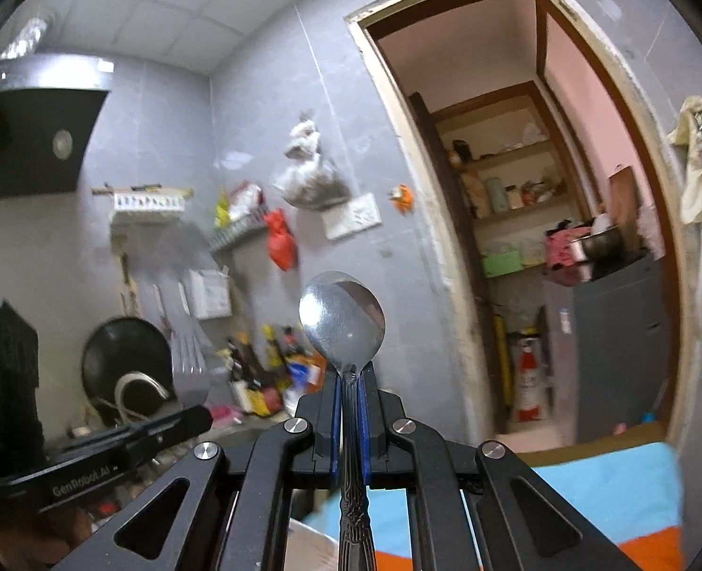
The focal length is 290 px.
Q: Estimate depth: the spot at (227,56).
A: 1029 millimetres
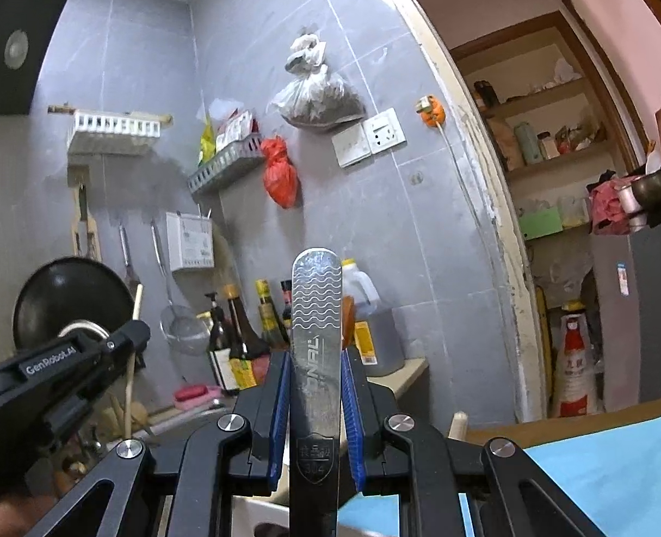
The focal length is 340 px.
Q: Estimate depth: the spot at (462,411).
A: 663 millimetres
